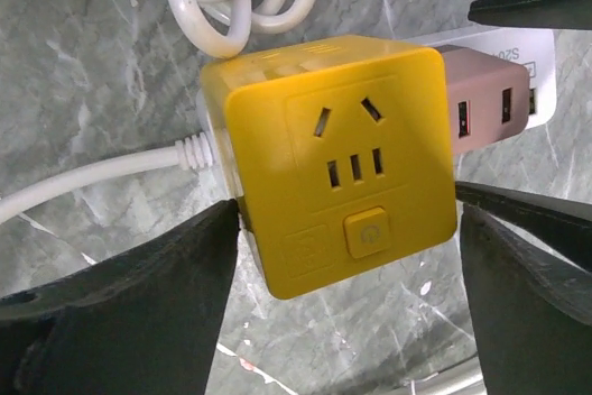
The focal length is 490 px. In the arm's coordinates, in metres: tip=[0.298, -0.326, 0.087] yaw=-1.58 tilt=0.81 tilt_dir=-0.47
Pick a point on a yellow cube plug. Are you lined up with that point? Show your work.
Yellow cube plug: pixel (332, 154)
Going straight down, the gripper lands at: (349, 212)
Gap right in the picture ≈ -0.013 m
Gap up in the picture ≈ 0.022 m
Picture right, in the arm's axes = (cos(yaw), sin(yaw)) = (cos(-1.58), sin(-1.58)) = (-0.009, -1.000)
Picture up, in the arm's axes = (-sin(yaw), cos(yaw)) = (1.000, -0.009)
Move = gap right × picture right + gap up × picture up = -0.013 × (-0.009, -1.000) + 0.022 × (1.000, -0.009) = (0.022, 0.013) m
Target = tip + move = (0.298, -0.326) + (0.022, 0.013) = (0.320, -0.313) m
Length of the move = √(0.022² + 0.013²) = 0.026 m
Lined up (within 0.02 m)? 0.026 ≥ 0.02, so no
